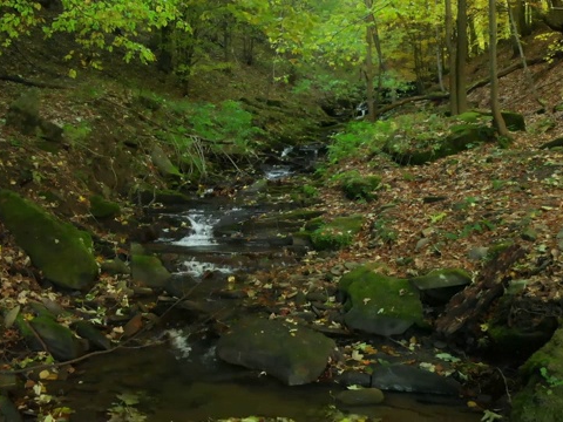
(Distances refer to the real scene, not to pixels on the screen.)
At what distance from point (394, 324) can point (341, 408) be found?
82.7 inches

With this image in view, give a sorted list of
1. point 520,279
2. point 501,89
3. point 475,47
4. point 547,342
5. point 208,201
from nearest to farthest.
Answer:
1. point 547,342
2. point 520,279
3. point 208,201
4. point 501,89
5. point 475,47

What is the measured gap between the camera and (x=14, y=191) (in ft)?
31.6

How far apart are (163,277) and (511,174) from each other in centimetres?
720

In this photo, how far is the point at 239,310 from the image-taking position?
8.30 m

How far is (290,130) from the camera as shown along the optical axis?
24643mm

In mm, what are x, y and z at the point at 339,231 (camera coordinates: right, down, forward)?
(1192, 423, 10604)

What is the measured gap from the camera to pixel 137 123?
15938 millimetres

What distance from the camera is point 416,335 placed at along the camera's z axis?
24.2 feet

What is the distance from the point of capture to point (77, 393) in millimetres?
5872

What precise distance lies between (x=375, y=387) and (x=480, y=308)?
190cm

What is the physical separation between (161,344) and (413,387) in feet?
11.5

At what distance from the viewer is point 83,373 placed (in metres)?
6.34

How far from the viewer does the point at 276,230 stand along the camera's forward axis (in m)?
11.9

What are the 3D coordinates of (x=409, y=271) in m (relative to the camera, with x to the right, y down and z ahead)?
(2.10, 0.99, 8.48)

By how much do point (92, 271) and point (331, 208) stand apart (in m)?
6.14

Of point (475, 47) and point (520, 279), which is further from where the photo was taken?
point (475, 47)

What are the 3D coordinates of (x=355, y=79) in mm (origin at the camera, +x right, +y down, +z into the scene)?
(5307, -9420, 36803)

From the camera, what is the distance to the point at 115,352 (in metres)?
6.94

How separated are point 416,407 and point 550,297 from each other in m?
2.19

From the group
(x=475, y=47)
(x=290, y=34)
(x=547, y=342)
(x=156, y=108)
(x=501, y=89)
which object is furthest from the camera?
(x=475, y=47)

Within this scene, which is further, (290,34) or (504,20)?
(504,20)

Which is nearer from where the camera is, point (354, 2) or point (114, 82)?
point (114, 82)
